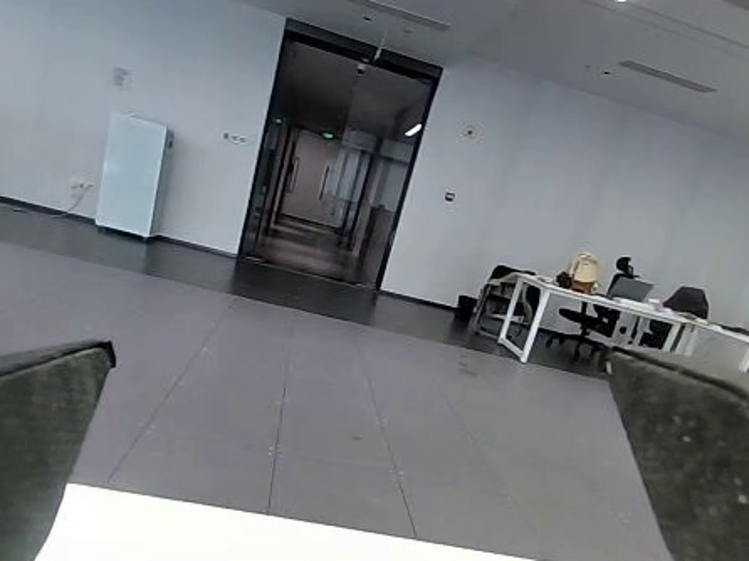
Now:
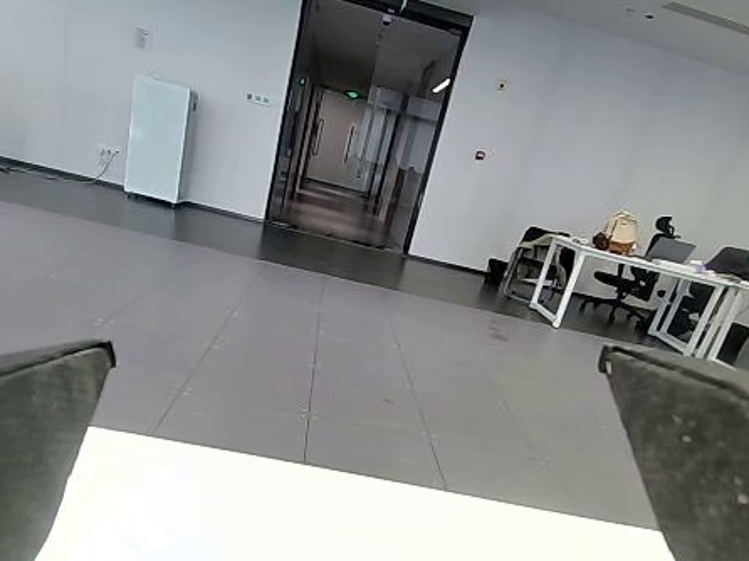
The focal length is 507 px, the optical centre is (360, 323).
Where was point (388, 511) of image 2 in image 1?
[332, 558]
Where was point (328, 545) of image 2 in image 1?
out of view
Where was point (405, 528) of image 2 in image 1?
out of view
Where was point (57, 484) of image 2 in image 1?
on the gripper
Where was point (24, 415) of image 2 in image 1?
on the gripper
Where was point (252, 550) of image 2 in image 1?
out of view
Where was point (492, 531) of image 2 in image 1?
out of view
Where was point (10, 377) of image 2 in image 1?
on the gripper
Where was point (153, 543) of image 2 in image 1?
out of view
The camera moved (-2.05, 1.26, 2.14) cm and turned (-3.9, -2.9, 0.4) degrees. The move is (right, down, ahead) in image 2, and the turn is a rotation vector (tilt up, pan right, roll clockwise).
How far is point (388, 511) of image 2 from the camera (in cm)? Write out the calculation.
Same point in image 1: (332, 558)
Lens distortion: small
Without the rotation = (332, 558) rotated by (3.9, 2.9, -0.4) degrees = (360, 517)
Shift in x = 360 - 388 = -28 px
Pixels from centre = 360 - 360 = 0 px
Depth = (focal length * move right - pixels from centre * move ahead) / shift = (507 * (-2.05) - 0 * 2.14) / (-28) = (-1039.35 - 0) / (-28) = -1039.35 / (-28) = 37.1 cm
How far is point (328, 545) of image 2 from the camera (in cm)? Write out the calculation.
Same point in image 1: out of view, so can't triangulate
Depth ~ 32.4 cm
